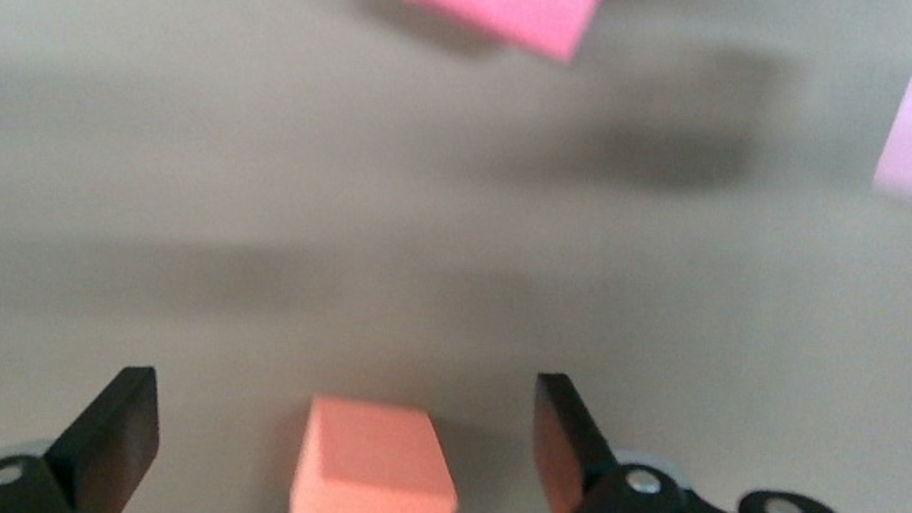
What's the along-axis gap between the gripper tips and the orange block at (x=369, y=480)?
Depth-wise, along the approach, the orange block at (x=369, y=480) lies in front of the fingers by 3.2 in.
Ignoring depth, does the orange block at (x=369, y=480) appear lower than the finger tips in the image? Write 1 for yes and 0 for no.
1.
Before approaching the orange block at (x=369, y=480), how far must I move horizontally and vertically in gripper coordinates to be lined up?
To center the orange block at (x=369, y=480) on the tool axis, the gripper moves 0.1 in to the right and 2.8 in down.
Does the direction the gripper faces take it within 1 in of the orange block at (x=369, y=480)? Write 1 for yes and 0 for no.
0
